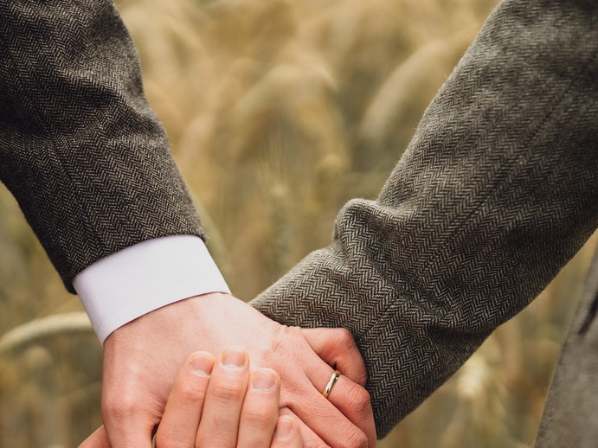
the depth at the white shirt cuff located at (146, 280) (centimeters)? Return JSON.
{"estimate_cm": 70.5}
